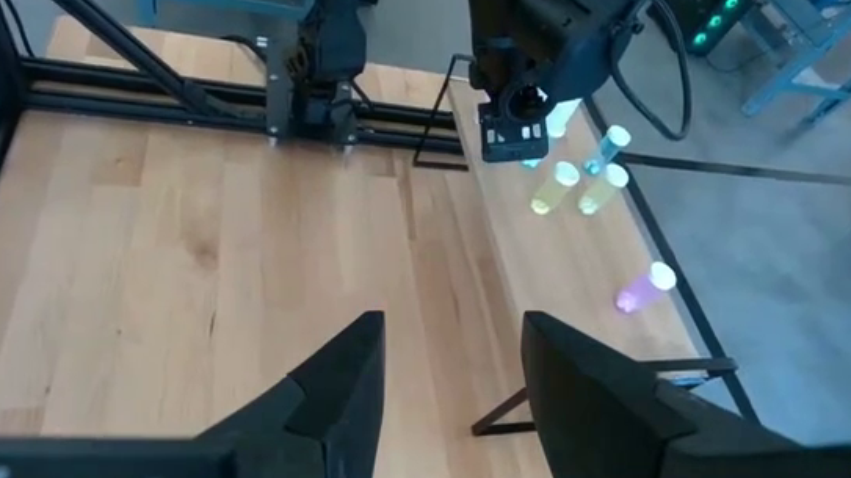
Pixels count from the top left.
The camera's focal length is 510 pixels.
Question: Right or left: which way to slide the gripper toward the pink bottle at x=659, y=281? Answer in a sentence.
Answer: Relative to my fingers, the pink bottle at x=659, y=281 is on my right.

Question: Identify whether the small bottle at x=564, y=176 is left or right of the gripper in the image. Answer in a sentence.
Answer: In this image, the small bottle at x=564, y=176 sits on the gripper's right.

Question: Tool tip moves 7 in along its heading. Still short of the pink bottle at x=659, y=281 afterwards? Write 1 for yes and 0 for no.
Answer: 1

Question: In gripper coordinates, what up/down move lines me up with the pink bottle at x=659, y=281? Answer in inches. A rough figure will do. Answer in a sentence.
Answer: For the arm to point straight at the pink bottle at x=659, y=281, its up/down shift in the end effector's frame is 5 in down.

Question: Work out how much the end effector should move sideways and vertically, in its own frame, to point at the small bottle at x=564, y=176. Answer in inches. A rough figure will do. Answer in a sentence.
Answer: Aligning the claw with the small bottle at x=564, y=176 in the gripper's own frame takes 6 in right and 2 in down.

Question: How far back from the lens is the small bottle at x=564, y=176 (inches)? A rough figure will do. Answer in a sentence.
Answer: The camera sees the small bottle at x=564, y=176 at a depth of 20 in.

